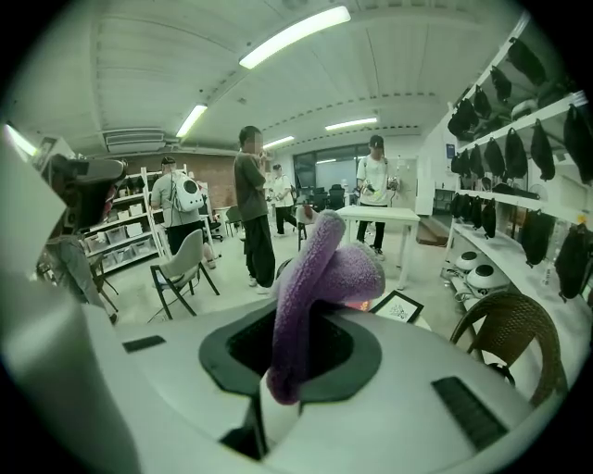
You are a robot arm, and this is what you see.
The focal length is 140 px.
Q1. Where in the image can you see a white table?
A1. x=376, y=214

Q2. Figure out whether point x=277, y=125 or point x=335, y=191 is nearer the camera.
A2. Point x=277, y=125 is closer.

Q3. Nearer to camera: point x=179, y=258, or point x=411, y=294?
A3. Point x=179, y=258 sits closer.

